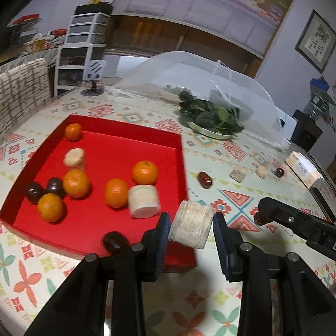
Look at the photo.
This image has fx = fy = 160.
the pale sugarcane chunk at (191, 225) width across - 0.028 m
range the pale sugarcane chunk at (191, 225) to the red tray at (142, 134) - 0.228 m
